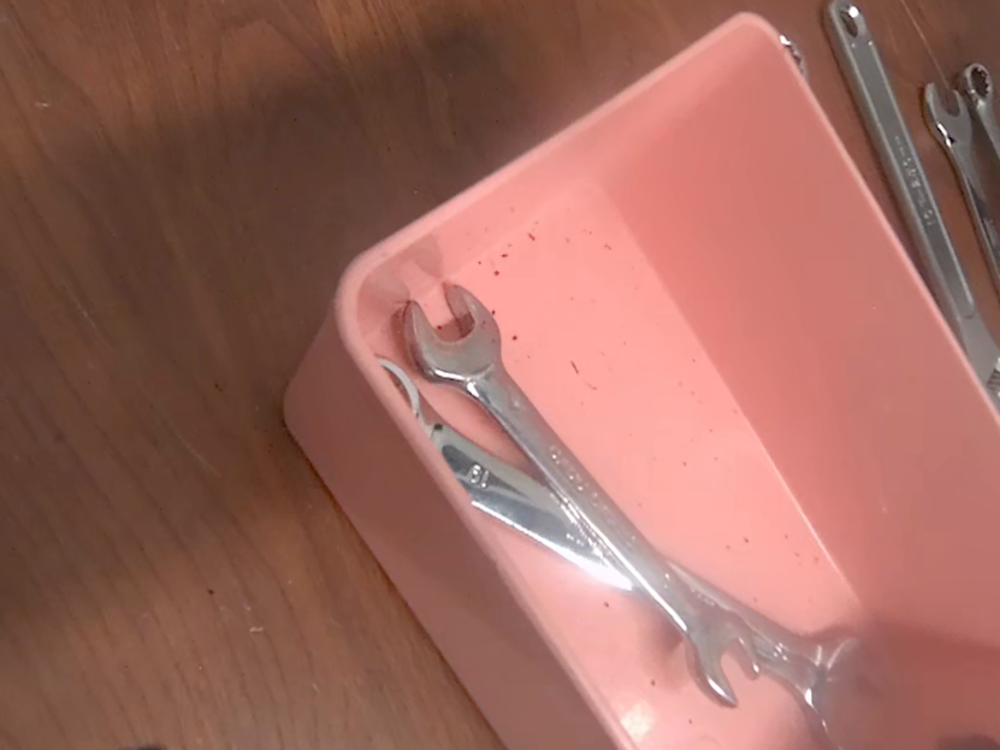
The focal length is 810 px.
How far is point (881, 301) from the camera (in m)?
0.247
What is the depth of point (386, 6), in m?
0.259
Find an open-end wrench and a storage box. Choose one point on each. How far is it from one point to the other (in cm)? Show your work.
Open-end wrench: at (460, 362), depth: about 23.4 cm
Storage box: at (685, 263), depth: about 28.3 cm
Gap in the image plane: about 7.8 cm
Depth gap = 28.3 - 23.4 = 4.9 cm
Straight-line distance = sqrt(gap in the image plane^2 + depth gap^2) = sqrt(7.8^2 + 4.9^2) = 9.2 cm
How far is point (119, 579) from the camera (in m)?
0.185
